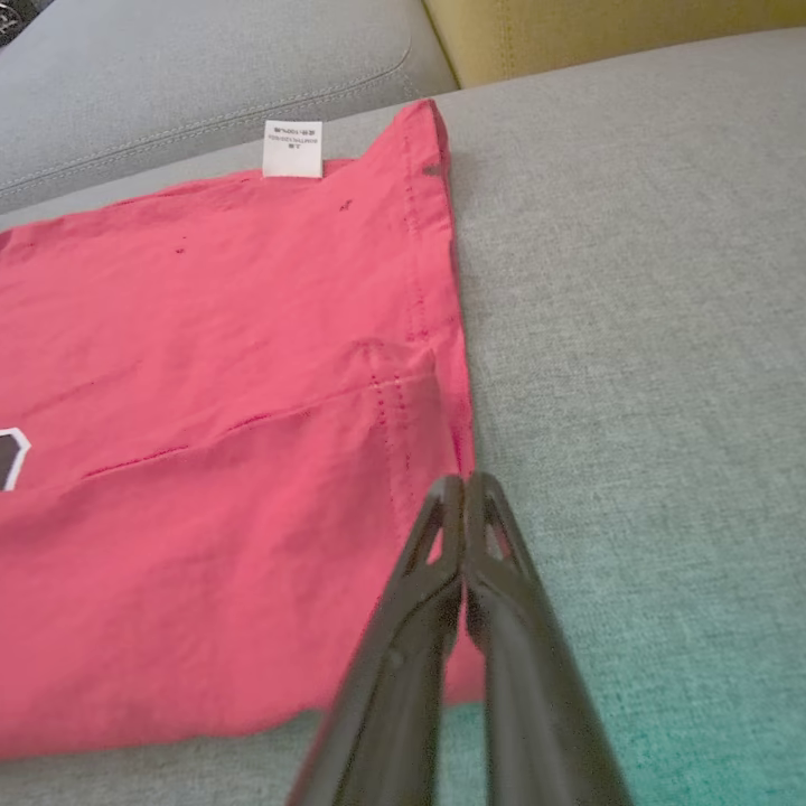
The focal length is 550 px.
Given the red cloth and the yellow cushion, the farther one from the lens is the yellow cushion.
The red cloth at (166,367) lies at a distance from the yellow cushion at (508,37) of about 375 millimetres.
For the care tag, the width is 25 millimetres.
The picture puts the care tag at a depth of 249 millimetres.
